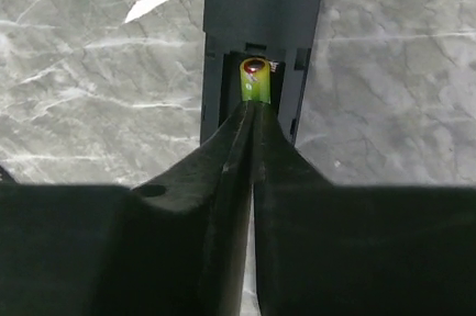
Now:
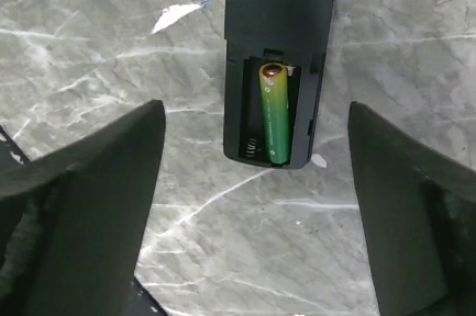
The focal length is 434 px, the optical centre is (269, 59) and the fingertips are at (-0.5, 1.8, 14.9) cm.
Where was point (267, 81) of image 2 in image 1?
[248, 77]
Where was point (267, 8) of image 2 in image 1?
out of view
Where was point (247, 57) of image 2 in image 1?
[228, 52]
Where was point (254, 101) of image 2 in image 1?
[234, 98]
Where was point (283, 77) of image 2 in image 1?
[265, 73]
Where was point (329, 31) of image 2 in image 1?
[315, 25]
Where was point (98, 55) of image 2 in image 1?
[65, 45]
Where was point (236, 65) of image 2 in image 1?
[216, 59]
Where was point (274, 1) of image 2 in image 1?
out of view
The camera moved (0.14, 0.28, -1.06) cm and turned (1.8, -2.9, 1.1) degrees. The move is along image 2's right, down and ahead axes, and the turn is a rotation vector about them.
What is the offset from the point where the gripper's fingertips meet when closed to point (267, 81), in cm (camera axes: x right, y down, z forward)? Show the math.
Match in image 1: (248, 77)
Lens distortion: small, but the point shifts too little to triangulate reliably
Depth ≈ 16.0 cm
Right of the camera = (x - centre x) × depth / focal length = (267 - 269) × 16.0 / 434 = -0.1 cm
Down from the camera = (y - centre y) × depth / focal length = (81 - 59) × 16.0 / 434 = 0.8 cm
From the fingertips = (right, down, depth) - fingertips = (-0.1, 0.8, 16.0) - (-0.5, 1.8, 14.9) = (0.4, -1.0, 1.1) cm
Is that point where the fingertips would close? maybe
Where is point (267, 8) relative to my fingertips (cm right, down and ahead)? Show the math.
Match in image 1: out of view, so can't triangulate
Depth ≈ 15.0 cm
Right of the camera = (x - centre x) × depth / focal length = (267 - 269) × 15.0 / 434 = -0.1 cm
Down from the camera = (y - centre y) × depth / focal length = (8 - 59) × 15.0 / 434 = -1.8 cm
From the fingertips = (right, down, depth) - fingertips = (-0.1, -1.8, 15.0) - (-0.5, 1.8, 14.9) = (0.4, -3.6, 0.1) cm
Is that point where the fingertips would close? no
